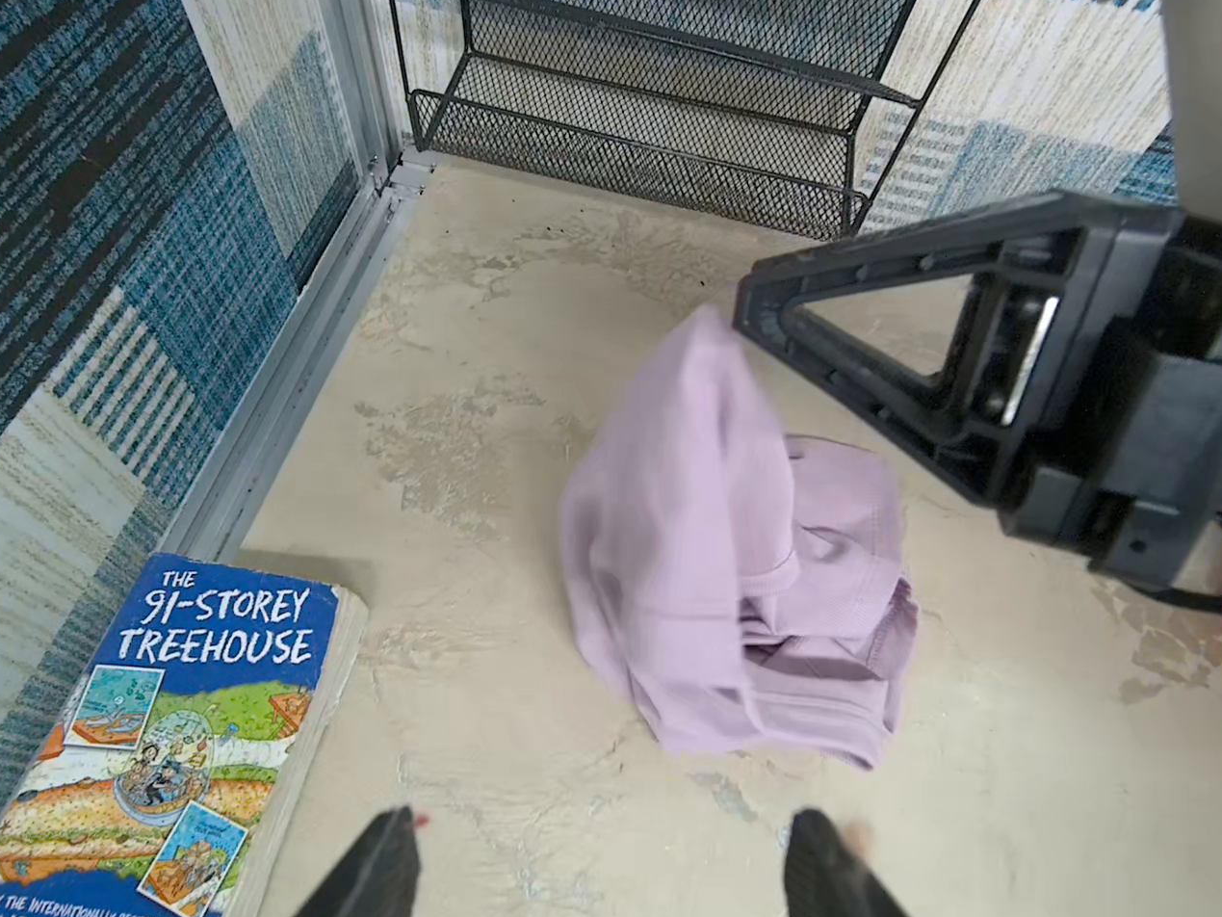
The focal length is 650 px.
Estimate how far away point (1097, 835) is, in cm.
37.0
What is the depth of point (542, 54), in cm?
52.2
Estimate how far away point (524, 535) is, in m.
0.428
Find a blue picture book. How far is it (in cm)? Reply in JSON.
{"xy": [105, 911], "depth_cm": 29.3}
